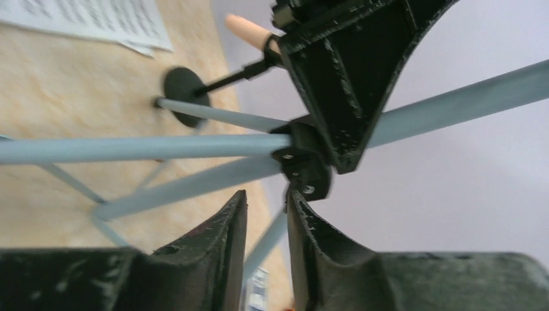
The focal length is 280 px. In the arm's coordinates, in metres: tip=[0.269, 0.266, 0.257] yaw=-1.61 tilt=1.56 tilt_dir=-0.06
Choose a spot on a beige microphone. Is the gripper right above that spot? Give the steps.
Beige microphone: pixel (248, 32)
Going straight down, the gripper lands at: (14, 264)
Offset right in the picture: about 0.066 m
Offset up in the picture: about 0.359 m
Picture right, in the arm's axes = (cos(yaw), sin(yaw)) = (cos(-1.61), sin(-1.61)) = (-0.039, -0.999)
Picture up, in the arm's axes = (-sin(yaw), cos(yaw)) = (0.999, -0.039)
Move = offset right * picture right + offset up * picture up = 0.066 * (-0.039, -0.999) + 0.359 * (0.999, -0.039) = (0.356, -0.080) m
Target = tip + move = (0.269, 0.266) + (0.356, -0.080) = (0.625, 0.186) m
Distance to move = sqrt(0.356^2 + (-0.080)^2) = 0.365 m
Lined up (within 0.02 m)? 0.365 >= 0.02, so no
